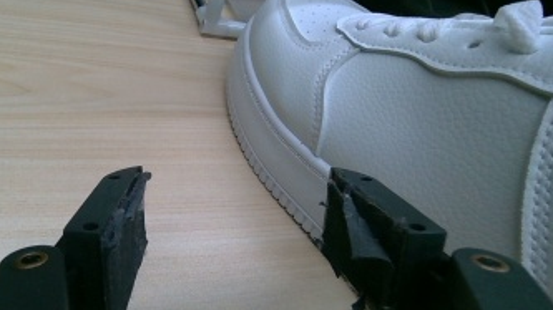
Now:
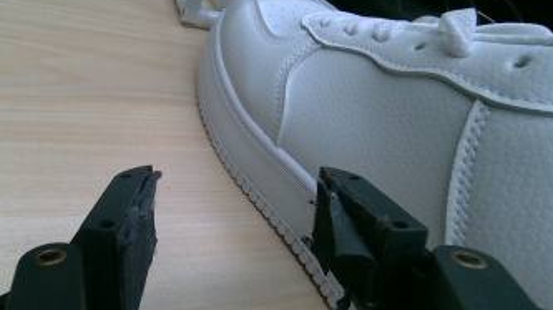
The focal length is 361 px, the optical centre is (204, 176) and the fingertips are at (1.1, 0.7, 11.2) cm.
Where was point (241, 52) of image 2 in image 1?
[273, 60]
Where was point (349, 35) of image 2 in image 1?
[390, 37]
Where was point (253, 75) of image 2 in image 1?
[287, 83]
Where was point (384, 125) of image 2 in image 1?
[437, 130]
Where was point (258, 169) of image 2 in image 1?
[296, 181]
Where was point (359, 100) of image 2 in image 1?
[406, 105]
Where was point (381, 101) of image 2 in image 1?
[432, 106]
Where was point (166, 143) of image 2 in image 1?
[198, 156]
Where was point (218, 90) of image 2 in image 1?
[249, 99]
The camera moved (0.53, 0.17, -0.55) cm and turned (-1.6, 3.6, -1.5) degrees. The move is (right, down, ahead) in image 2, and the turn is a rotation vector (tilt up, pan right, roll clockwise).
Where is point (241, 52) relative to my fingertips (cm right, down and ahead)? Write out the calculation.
Match in image 1: (273, 60)
Lens distortion: small
Without the rotation = (273, 60) rotated by (1.6, -3.6, 1.5) degrees = (253, 52)
Shift in x = 253 - 241 = 12 px
Pixels from centre = 253 - 204 = 49 px
Depth = (focal length * move right - pixels from centre * move ahead) / shift = (361 * 0.53 - 49 * (-0.55)) / 12 = (191.33 - (-26.95)) / 12 = 218.28 / 12 = 18.2 cm
Right of the camera = (x - centre x) * depth / focal length = (241 - 204) * 18.2 / 361 = 1.9 cm
Down from the camera = (y - centre y) * depth / focal length = (52 - 176) * 18.2 / 361 = -6.3 cm
Offset = (right, down, depth) - fingertips = (1.9, -6.3, 18.2) - (1.1, 0.7, 11.2) = (0.8, -7.0, 7.0) cm
Would closing now pinch that exact spot? no
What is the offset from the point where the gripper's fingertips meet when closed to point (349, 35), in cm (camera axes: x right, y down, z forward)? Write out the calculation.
Match in image 1: (390, 37)
Lens distortion: small
Without the rotation = (390, 37) rotated by (1.6, -3.6, 1.5) degrees = (368, 34)
Shift in x = 368 - 349 = 19 px
Pixels from centre = 368 - 204 = 164 px
Depth = (focal length * move right - pixels from centre * move ahead) / shift = (361 * 0.53 - 164 * (-0.55)) / 19 = (191.33 - (-90.2)) / 19 = 281.53 / 19 = 14.8 cm
Right of the camera = (x - centre x) * depth / focal length = (349 - 204) * 14.8 / 361 = 5.9 cm
Down from the camera = (y - centre y) * depth / focal length = (35 - 176) * 14.8 / 361 = -5.8 cm
Offset = (right, down, depth) - fingertips = (5.9, -5.8, 14.8) - (1.1, 0.7, 11.2) = (4.8, -6.5, 3.6) cm
Would closing now pinch that exact spot? no
